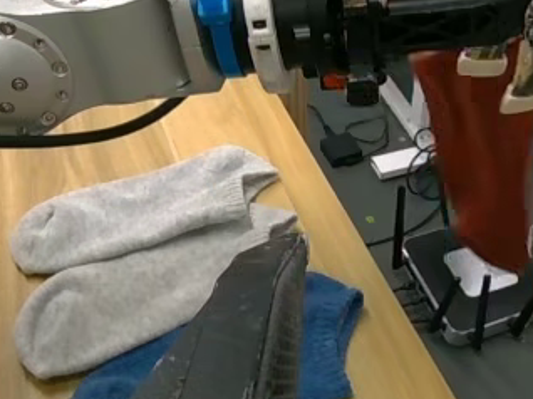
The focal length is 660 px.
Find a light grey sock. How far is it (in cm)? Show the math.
Location: (131, 215)
Edge pixels: (11, 250), (274, 169)
Apparent size = √((274 − 11)² + (250 − 169)²) = 275 px
Actual size ≈ 19.1 cm
Depth = focal length × actual size / apparent size = 660 × 19.1 / 275 = 45.8 cm
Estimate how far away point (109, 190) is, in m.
0.488
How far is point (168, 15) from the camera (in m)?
0.256
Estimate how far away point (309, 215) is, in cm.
49.3
